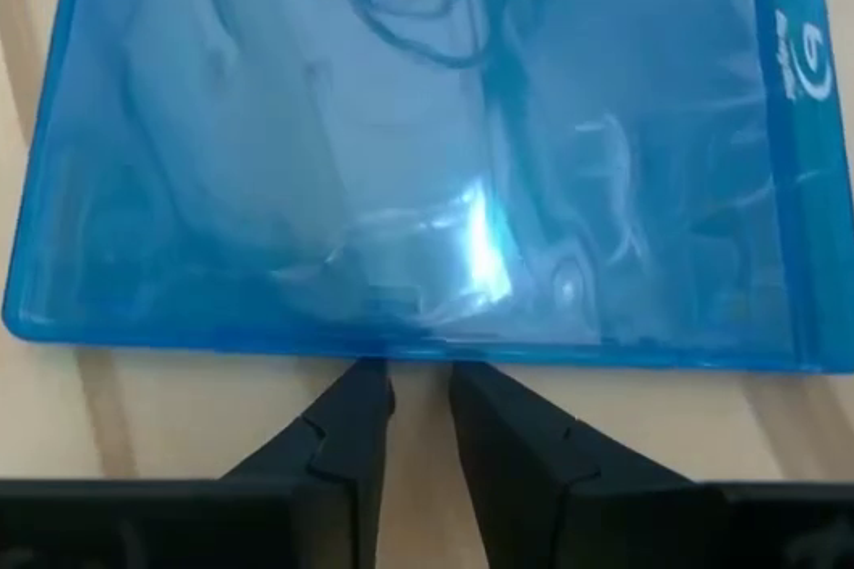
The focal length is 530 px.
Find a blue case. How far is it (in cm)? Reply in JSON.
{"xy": [503, 174], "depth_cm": 11.9}
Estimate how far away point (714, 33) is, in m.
0.128
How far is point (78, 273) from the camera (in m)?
0.107
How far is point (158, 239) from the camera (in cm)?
11.0
